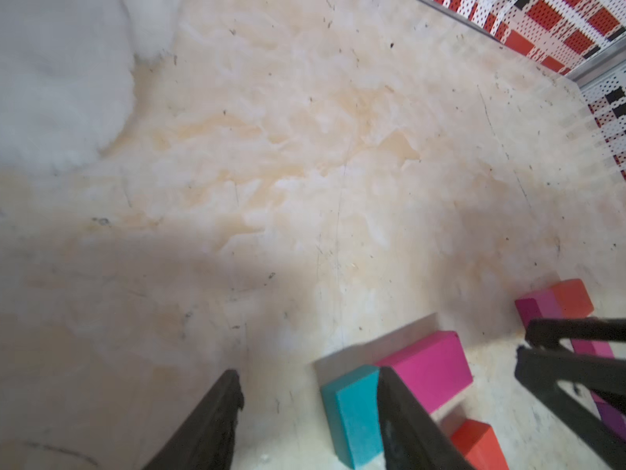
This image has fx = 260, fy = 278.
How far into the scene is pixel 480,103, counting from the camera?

about 301 mm

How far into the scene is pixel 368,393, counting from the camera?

about 125 mm

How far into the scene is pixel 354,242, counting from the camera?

about 166 mm

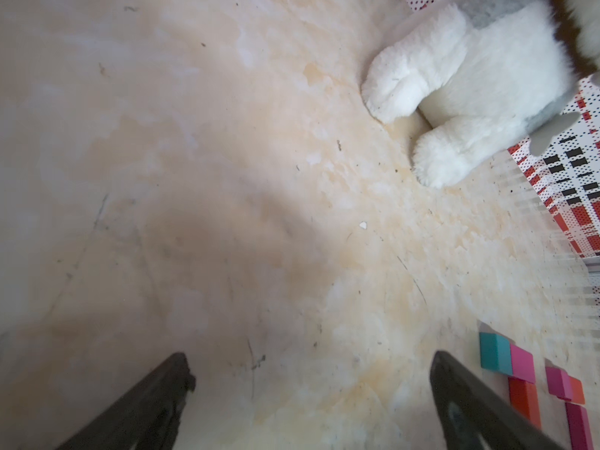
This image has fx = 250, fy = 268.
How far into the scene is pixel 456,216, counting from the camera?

about 270 mm

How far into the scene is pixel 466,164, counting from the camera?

about 223 mm

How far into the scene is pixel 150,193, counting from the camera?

about 111 mm

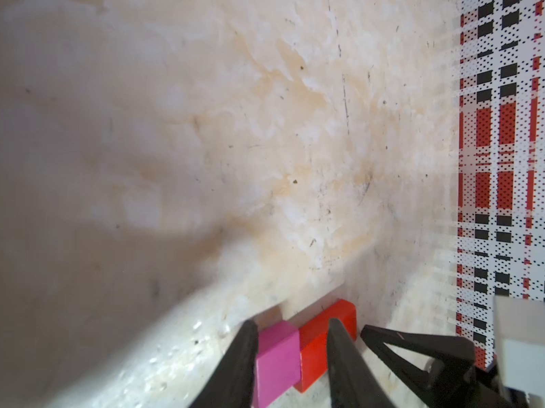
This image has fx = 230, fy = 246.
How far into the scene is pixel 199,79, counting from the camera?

about 106 mm

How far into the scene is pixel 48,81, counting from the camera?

about 77 mm

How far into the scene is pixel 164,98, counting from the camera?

about 98 mm

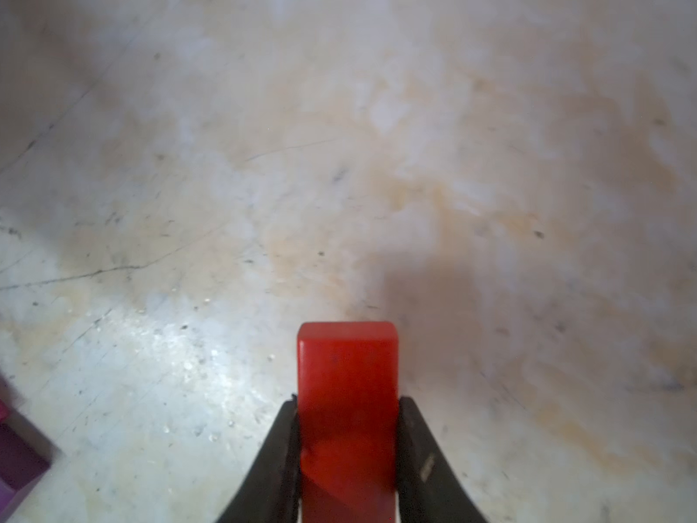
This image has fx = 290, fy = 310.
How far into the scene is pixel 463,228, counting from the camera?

about 132 mm

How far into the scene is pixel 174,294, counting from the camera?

about 132 mm

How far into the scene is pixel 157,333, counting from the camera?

about 132 mm

